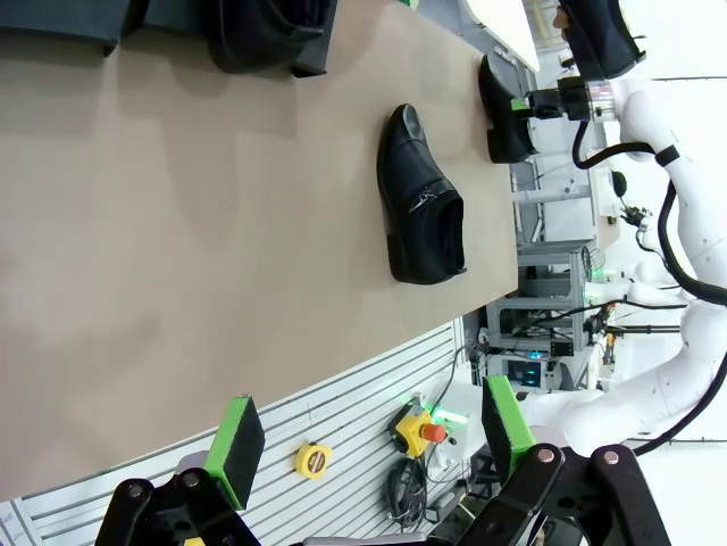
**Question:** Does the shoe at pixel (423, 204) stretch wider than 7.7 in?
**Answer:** nope

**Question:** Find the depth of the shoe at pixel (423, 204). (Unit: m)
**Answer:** about 0.55 m

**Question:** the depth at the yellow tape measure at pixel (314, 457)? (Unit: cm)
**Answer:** about 64 cm

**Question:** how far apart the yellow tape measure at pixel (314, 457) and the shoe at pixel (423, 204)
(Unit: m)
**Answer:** about 0.44 m

